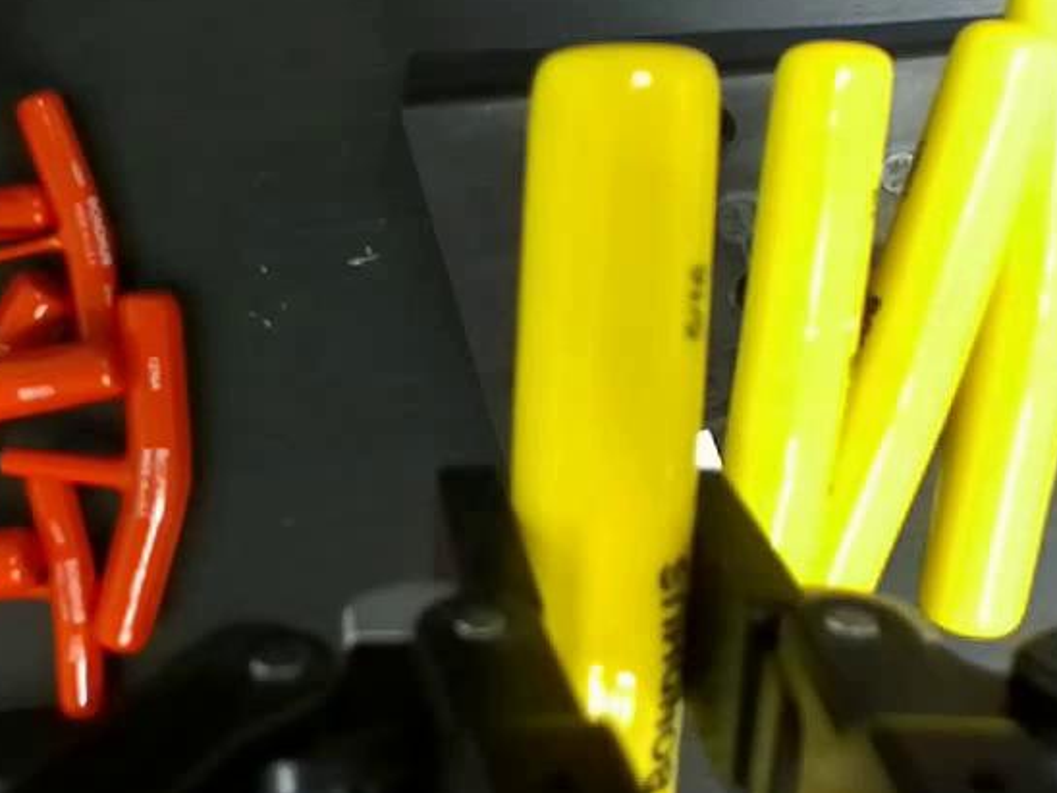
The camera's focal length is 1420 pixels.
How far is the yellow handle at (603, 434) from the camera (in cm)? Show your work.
Actual size ≈ 1.9 cm
Edges: (514, 429), (691, 439)
Size in pixels = √((691 − 514)² + (439 − 429)²) = 177 px
Distance = focal length × actual size ÷ size in pixels = 1420 × 1.9 ÷ 177 = 15.2 cm
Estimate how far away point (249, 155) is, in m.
0.38
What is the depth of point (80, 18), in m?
0.38
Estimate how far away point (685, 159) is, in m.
0.14
